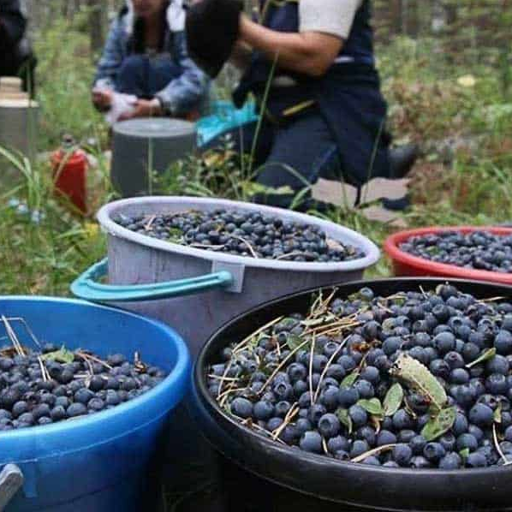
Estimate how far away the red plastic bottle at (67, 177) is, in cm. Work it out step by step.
Edges: (73, 139), (72, 206)
True span ≈ 23.5 cm
Span in pixels = √((73 - 72)² + (206 - 139)²) = 67 px
Focal length ≈ 720 px
Depth = focal length · true span / span in pixels = 720 · 23.5 / 67 = 252.5 cm
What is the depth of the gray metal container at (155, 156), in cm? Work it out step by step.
Edges: (110, 146), (196, 146)
True span ≈ 31.3 cm
Span in pixels = 196 - 110 = 86 px
Depth = focal length · true span / span in pixels = 720 · 31.3 / 86 = 262.0 cm
